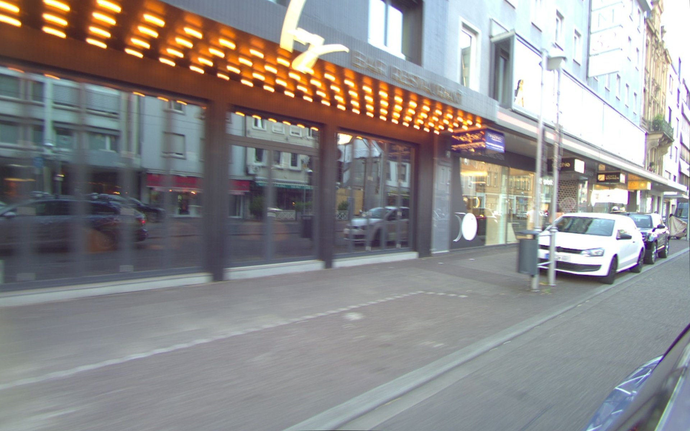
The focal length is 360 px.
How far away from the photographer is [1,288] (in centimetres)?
450

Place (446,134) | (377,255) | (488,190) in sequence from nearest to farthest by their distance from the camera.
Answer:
(377,255), (446,134), (488,190)

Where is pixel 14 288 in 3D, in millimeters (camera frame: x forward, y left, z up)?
(4564, 4163, -953)

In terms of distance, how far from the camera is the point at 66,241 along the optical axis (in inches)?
381

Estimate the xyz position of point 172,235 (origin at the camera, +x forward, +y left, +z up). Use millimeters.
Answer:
(5985, 2813, -392)

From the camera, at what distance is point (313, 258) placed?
7.61m

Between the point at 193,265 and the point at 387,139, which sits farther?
the point at 387,139

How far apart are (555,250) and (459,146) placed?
3497 mm

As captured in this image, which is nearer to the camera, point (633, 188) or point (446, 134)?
point (446, 134)

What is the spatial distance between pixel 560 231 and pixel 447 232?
2985 mm

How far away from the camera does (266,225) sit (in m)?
6.89

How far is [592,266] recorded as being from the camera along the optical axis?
7.37 metres

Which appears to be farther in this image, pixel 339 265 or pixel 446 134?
pixel 446 134

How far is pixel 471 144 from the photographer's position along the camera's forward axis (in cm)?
943

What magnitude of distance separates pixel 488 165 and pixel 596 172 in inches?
308

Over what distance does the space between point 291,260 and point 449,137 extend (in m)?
6.01

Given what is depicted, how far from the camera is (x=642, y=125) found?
75.3 ft

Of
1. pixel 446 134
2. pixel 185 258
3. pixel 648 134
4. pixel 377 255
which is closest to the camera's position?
pixel 185 258

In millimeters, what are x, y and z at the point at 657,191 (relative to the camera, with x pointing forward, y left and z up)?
(31419, -27959, 1680)

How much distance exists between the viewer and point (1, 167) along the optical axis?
4.69 m

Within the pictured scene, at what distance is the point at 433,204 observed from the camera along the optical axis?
398 inches

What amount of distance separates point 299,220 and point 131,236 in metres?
3.36

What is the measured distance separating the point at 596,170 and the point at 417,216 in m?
13.2
